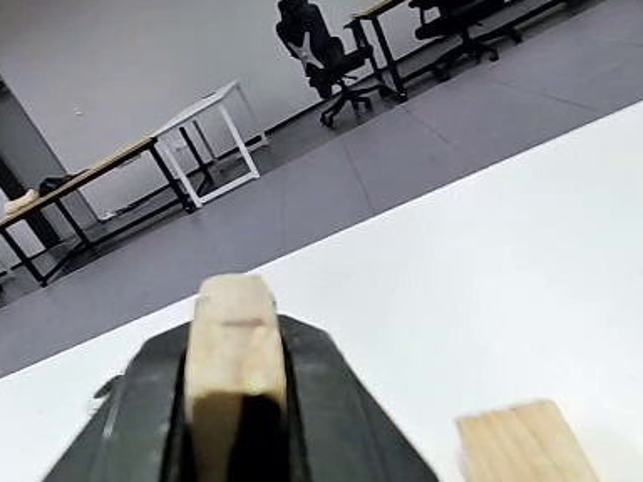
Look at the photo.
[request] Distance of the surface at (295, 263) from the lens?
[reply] Approx. 42.2 cm.
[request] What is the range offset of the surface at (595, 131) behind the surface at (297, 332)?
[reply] Approx. 31.2 cm.
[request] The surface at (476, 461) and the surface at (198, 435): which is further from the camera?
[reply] The surface at (476, 461).
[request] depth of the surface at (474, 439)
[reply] Approx. 19.2 cm.
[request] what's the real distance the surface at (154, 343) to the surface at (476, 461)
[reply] Approx. 15.0 cm.
